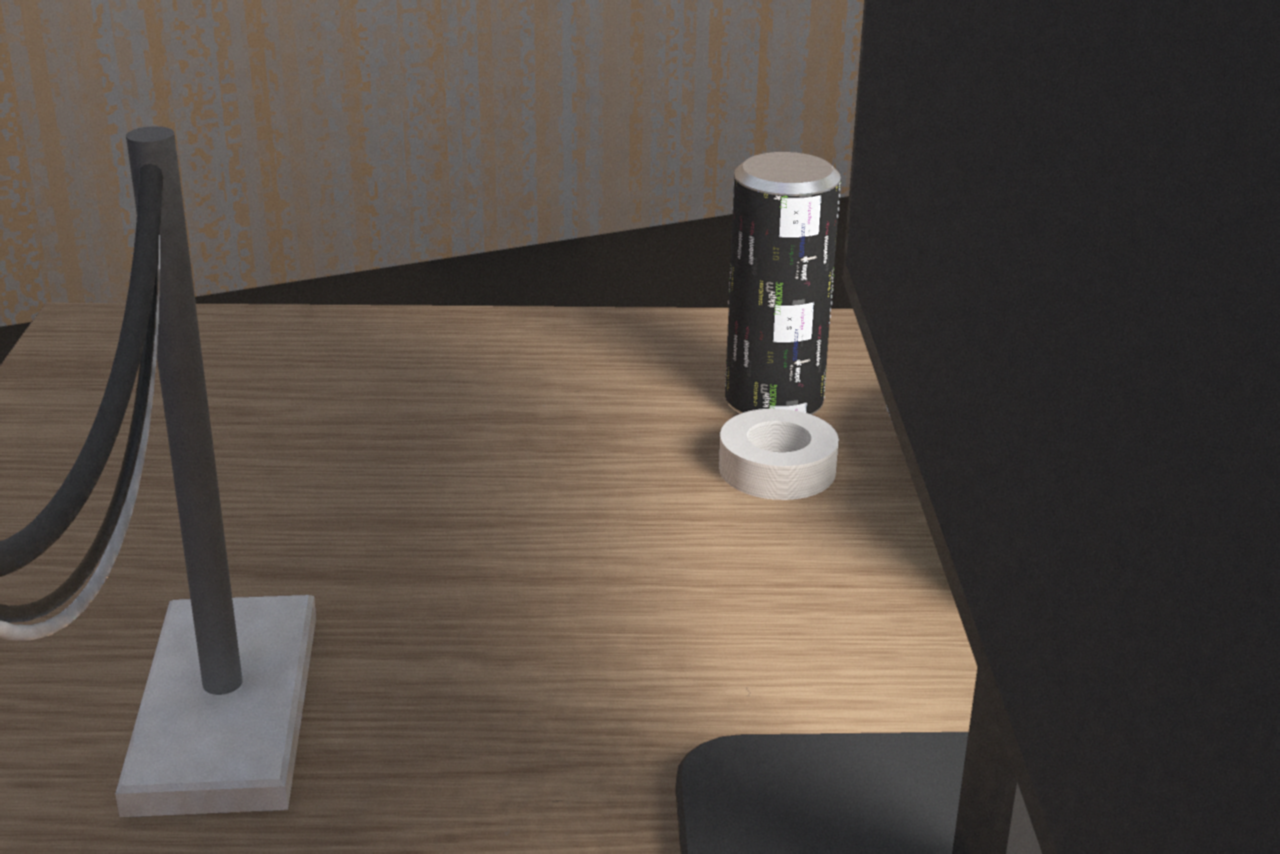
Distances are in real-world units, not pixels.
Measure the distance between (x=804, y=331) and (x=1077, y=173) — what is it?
1.532 feet

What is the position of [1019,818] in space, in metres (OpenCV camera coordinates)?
(0.111, 0.115, 0.494)

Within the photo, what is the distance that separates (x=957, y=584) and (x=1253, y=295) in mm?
241

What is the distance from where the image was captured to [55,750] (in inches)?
25.54

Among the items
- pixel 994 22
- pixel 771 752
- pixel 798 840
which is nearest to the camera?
pixel 994 22

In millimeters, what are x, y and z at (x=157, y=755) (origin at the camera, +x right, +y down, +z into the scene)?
(-179, 122, 624)

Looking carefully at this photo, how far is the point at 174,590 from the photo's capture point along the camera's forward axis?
2.443 ft

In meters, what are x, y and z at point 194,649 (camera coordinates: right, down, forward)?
(-0.180, 0.090, 0.682)

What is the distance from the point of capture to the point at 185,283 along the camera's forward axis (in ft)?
1.890

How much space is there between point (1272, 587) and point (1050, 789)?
0.148 meters

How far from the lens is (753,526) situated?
0.797 m

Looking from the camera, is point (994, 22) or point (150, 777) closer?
point (994, 22)

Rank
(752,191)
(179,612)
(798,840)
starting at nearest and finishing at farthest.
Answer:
(798,840), (179,612), (752,191)

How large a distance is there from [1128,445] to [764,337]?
50.6cm

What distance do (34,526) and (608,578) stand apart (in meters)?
0.379

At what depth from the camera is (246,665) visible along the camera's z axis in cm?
67.3

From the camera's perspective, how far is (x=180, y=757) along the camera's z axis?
623 millimetres

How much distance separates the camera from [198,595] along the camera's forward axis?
2.081 ft

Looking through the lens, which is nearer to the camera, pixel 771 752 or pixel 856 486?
pixel 771 752

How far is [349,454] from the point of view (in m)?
0.852

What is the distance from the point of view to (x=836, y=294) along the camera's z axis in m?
3.113

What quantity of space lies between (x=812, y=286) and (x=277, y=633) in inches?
12.69
